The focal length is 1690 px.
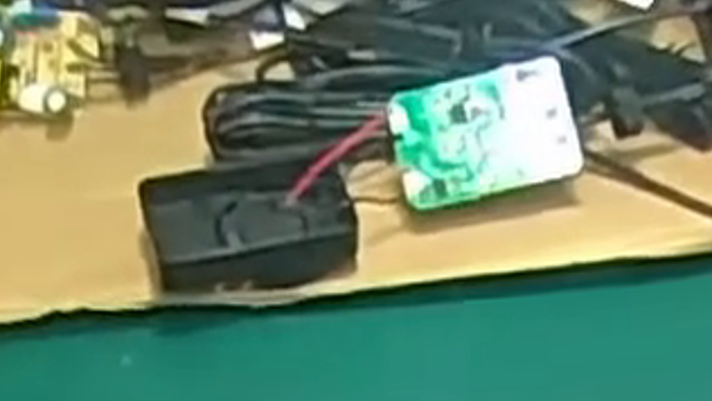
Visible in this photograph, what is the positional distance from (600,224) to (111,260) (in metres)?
0.144

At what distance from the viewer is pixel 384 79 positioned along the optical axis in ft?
1.721

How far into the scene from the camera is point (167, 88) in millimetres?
559

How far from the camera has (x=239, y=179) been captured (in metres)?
0.506

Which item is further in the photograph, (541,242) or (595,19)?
(595,19)

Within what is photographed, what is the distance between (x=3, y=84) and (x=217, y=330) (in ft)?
0.389

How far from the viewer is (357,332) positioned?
48.5 cm

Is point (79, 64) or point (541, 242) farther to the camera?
point (79, 64)

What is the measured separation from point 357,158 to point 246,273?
6.3 cm

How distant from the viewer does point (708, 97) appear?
1.675 feet

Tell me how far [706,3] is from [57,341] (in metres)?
0.229

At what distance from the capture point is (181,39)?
22.01 inches

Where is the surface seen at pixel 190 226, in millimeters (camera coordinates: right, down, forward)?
(-49, 8, 500)

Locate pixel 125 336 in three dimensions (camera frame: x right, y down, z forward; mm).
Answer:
(-66, 39, 482)

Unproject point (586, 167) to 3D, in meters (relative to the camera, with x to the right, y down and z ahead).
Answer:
(0.069, -0.010, 0.506)

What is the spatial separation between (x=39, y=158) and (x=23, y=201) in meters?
0.023

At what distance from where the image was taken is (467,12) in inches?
21.87

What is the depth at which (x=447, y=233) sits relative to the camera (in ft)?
1.625

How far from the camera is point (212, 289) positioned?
1.585ft

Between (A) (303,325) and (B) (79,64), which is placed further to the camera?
(B) (79,64)

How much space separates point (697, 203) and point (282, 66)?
134mm
